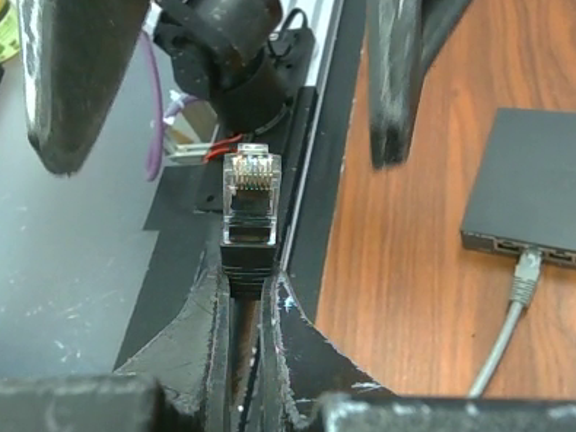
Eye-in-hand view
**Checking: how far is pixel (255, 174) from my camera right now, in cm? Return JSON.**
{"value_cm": 12.4}

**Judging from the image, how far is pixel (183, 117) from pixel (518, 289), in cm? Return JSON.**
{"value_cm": 32.3}

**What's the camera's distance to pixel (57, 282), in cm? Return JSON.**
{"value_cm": 48.6}

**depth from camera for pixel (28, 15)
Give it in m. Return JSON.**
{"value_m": 0.103}

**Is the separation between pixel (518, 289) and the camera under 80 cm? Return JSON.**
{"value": true}

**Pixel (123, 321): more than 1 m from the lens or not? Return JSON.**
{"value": false}

